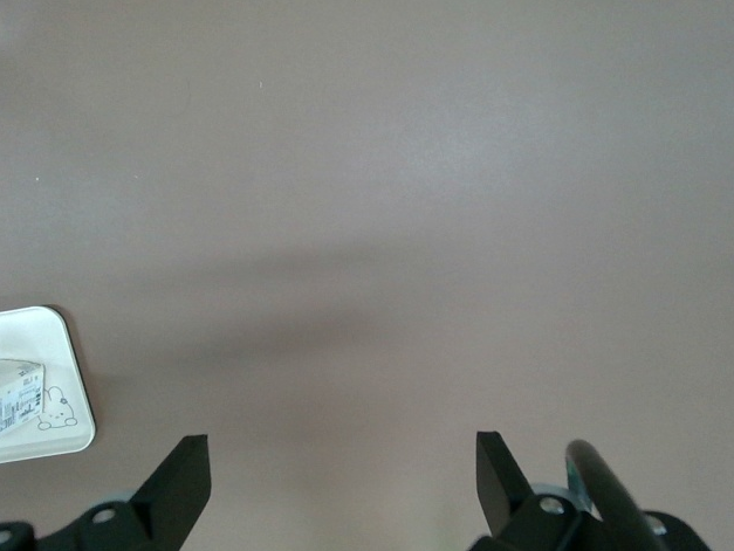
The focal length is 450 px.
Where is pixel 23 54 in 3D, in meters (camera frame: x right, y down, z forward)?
(-0.430, -0.278, 0.570)

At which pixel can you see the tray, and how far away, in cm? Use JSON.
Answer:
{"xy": [66, 379], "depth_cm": 63.8}

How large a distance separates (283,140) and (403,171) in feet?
0.510

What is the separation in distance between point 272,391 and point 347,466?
6.06 inches

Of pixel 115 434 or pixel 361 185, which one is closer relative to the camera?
pixel 361 185

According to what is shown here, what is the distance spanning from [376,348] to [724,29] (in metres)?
0.569

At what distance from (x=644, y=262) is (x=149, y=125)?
0.660 metres

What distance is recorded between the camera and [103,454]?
2.185 ft

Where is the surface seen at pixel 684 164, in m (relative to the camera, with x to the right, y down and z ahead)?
(0.395, -0.139, 0.553)

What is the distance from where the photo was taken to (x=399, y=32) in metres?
0.543

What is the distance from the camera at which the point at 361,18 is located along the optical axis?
1.780 ft

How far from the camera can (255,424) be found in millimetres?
644

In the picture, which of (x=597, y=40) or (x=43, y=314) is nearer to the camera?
(x=597, y=40)

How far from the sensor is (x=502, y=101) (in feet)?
1.807

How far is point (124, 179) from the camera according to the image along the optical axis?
1.940 ft

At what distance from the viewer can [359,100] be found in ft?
1.836

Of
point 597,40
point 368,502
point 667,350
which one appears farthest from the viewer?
point 368,502

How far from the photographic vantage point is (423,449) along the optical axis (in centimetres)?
63.9
